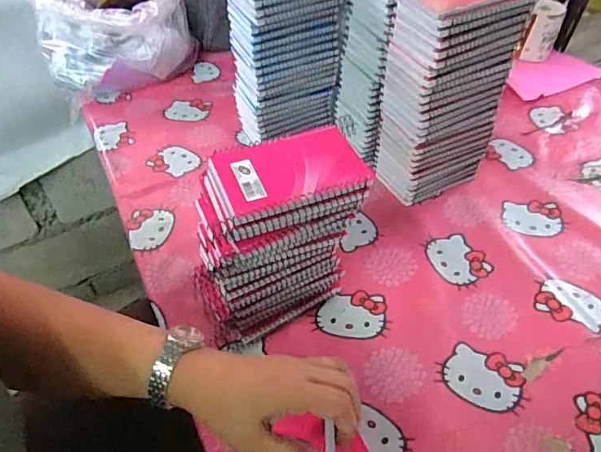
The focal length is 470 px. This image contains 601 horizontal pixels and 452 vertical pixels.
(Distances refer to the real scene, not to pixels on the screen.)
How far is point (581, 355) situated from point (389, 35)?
437 millimetres

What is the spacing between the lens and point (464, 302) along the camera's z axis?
1.980 ft

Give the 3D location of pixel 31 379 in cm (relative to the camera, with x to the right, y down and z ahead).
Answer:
(-20.9, 11.9, 35.5)

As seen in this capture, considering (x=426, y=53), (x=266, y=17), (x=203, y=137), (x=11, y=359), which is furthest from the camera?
(x=203, y=137)

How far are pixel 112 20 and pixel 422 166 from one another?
0.600 m

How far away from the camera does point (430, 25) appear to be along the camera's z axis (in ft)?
1.717

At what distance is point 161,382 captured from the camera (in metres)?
0.351

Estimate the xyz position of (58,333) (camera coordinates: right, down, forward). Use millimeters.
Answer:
(-190, 84, 360)

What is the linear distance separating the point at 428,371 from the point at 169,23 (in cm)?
75.1

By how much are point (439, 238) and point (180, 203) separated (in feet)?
1.236

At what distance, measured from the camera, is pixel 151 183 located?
0.736 meters

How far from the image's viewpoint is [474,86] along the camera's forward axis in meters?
0.602

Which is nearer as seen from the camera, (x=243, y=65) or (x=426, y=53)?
(x=426, y=53)

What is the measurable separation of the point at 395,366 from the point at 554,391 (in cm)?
16.7

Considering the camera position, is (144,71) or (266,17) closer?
(266,17)

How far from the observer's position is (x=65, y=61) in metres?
0.854

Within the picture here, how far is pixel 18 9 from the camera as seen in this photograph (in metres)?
0.891

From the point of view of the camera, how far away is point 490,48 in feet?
1.857

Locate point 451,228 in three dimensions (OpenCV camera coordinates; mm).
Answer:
(212, 4, 685)

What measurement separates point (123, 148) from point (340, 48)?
1.294ft

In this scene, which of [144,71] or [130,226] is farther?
[144,71]

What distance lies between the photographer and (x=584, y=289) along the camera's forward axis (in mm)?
613

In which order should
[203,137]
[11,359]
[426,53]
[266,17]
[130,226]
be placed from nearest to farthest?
[11,359]
[426,53]
[266,17]
[130,226]
[203,137]
